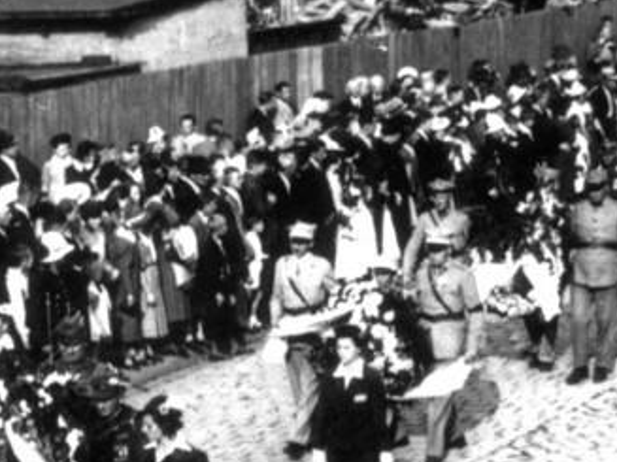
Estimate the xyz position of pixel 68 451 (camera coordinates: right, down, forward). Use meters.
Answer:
(-1.44, 1.33, 13.37)

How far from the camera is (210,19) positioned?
99.6 ft

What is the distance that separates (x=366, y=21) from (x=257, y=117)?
1060cm

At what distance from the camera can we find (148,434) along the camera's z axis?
12.7 meters

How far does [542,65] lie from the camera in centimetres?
3476

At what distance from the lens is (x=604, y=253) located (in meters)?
18.7

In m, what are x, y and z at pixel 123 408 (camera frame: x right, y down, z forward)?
(-1.11, 1.07, 13.34)

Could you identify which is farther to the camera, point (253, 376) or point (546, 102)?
point (546, 102)

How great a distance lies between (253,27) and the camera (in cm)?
3470

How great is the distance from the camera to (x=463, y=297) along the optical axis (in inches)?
651

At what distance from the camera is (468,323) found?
54.6ft

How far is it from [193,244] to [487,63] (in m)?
13.7

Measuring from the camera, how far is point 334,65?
29690 mm

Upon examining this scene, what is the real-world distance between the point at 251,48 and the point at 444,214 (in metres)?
16.1

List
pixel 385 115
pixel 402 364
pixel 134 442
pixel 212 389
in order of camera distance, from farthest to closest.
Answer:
pixel 385 115, pixel 212 389, pixel 402 364, pixel 134 442

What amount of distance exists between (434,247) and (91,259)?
3.41 metres

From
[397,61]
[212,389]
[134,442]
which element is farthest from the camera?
[397,61]

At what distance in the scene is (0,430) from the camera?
1343 centimetres

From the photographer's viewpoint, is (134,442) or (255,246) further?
(255,246)

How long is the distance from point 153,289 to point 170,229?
0.57 metres

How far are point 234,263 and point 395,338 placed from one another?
4.23 meters

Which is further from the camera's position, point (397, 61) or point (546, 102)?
point (397, 61)

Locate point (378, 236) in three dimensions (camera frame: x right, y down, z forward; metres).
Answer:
(0.74, 0.06, 23.41)
